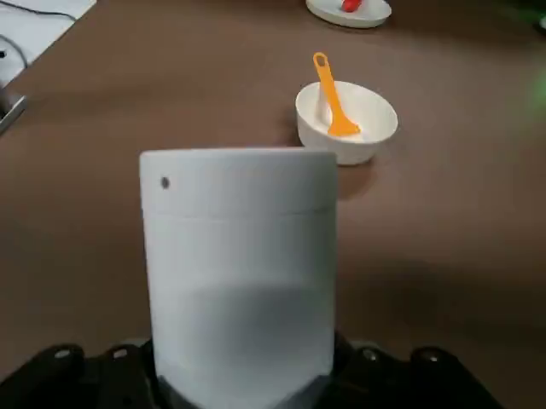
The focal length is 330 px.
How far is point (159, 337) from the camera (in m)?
0.098
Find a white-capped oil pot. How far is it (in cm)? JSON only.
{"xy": [239, 256], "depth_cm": 8.1}
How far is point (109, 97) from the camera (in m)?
0.416
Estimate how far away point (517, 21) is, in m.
0.801
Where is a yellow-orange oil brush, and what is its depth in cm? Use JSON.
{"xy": [339, 116], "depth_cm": 39.6}
